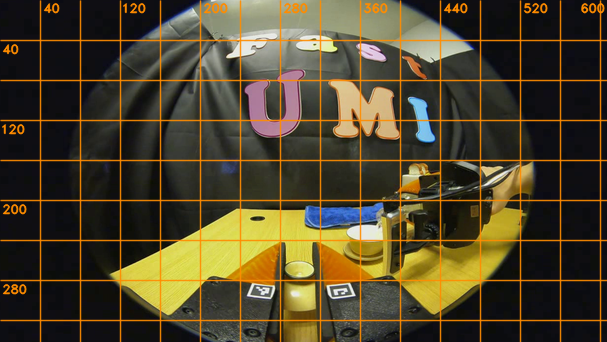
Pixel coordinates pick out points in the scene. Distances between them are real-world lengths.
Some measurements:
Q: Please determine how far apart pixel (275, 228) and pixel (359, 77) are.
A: around 0.767 meters
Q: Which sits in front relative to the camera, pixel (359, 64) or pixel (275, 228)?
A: pixel (275, 228)
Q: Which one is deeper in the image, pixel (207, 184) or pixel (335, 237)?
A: pixel (207, 184)
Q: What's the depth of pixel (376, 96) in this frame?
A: around 0.575 meters
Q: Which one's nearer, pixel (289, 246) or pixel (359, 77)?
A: pixel (289, 246)
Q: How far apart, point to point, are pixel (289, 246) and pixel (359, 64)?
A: around 0.886 meters
